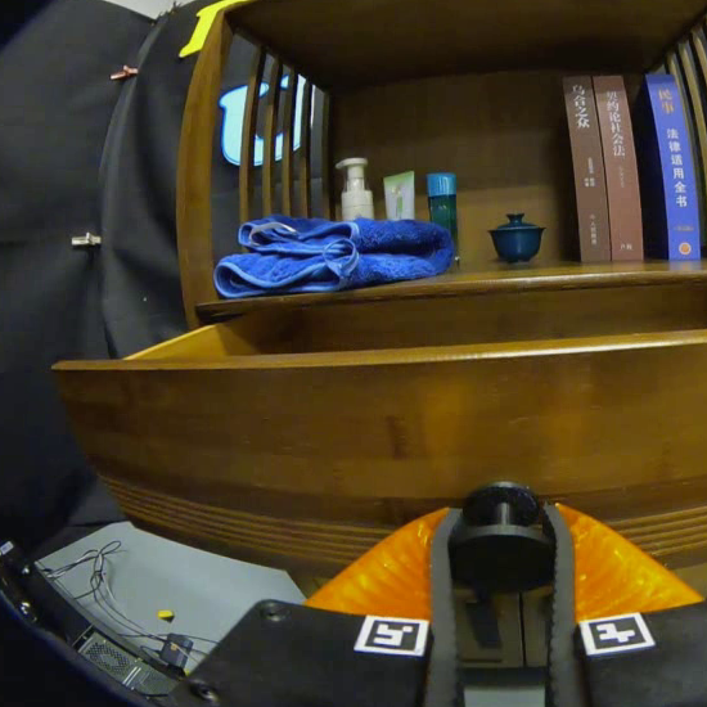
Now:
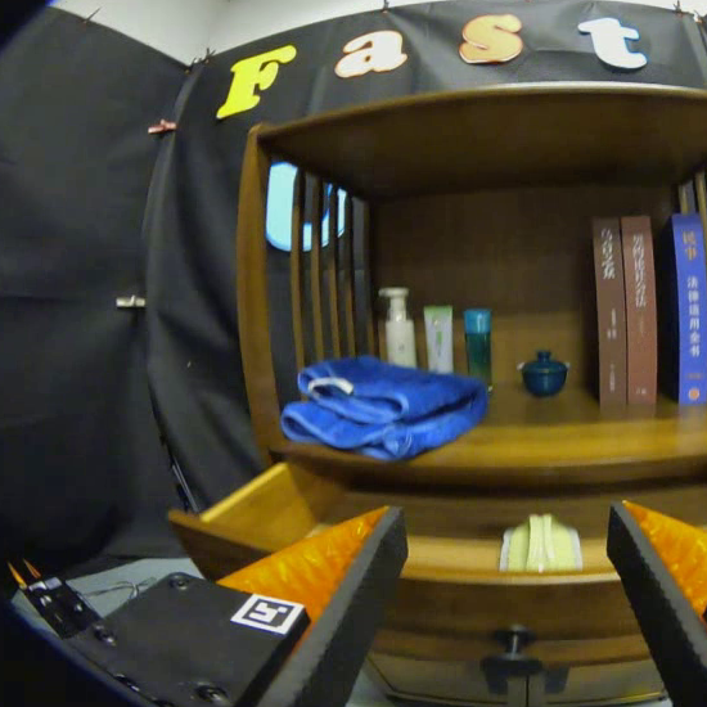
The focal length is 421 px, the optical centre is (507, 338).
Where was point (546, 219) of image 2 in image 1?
[513, 98]
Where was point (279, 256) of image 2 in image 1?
[234, 172]
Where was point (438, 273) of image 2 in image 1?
[401, 152]
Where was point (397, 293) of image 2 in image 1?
[355, 162]
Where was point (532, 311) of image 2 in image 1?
[502, 184]
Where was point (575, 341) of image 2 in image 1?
[549, 210]
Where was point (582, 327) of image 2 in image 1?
[558, 198]
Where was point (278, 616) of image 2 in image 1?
on the gripper
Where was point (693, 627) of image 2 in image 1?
on the gripper
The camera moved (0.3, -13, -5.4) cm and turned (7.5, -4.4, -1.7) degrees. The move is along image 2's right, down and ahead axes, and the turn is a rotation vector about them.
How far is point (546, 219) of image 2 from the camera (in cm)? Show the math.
Match in image 1: (513, 98)
Lens distortion: too large to triangulate
Depth by eye ~ 66.6 cm
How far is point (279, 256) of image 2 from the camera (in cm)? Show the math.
Match in image 1: (234, 172)
Lens distortion: too large to triangulate
Depth by eye ~ 98.2 cm
